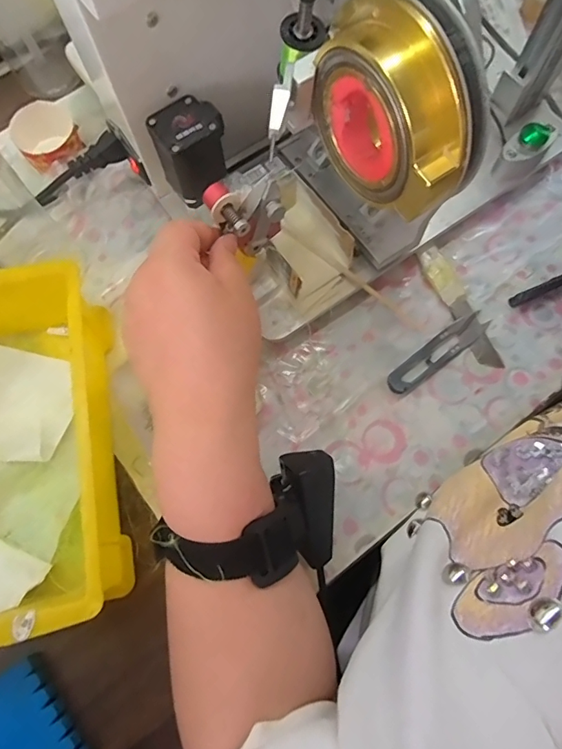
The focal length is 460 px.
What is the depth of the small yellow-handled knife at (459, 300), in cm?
39.2
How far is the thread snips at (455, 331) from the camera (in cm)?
38.0
